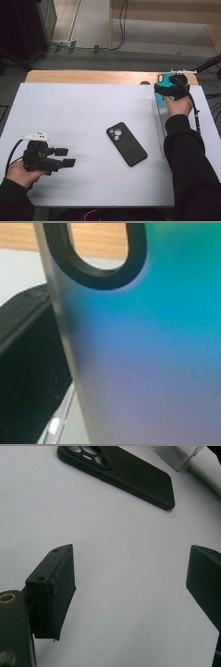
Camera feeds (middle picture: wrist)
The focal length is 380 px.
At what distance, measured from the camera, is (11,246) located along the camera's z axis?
281 millimetres

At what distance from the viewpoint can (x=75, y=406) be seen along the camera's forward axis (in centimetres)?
18.4

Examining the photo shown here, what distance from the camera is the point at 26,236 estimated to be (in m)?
0.283

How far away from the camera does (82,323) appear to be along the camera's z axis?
0.073 metres
